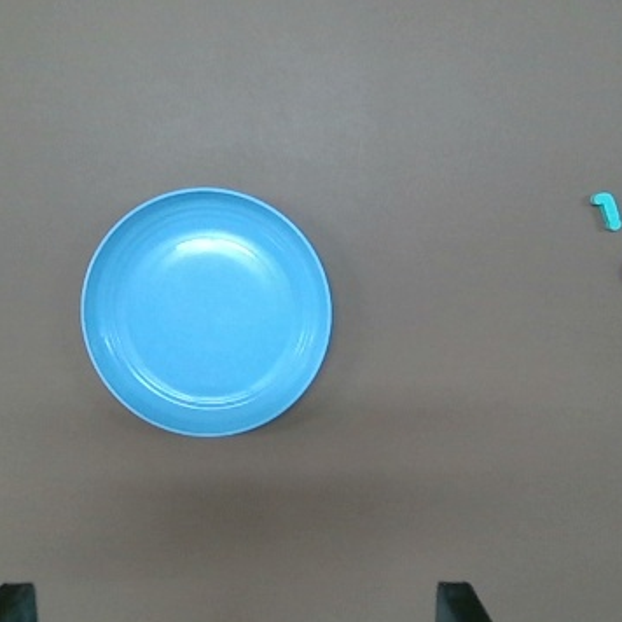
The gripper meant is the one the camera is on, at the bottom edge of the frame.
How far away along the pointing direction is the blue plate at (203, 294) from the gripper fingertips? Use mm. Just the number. 393
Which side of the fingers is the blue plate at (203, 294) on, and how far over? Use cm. 5.4 to the left
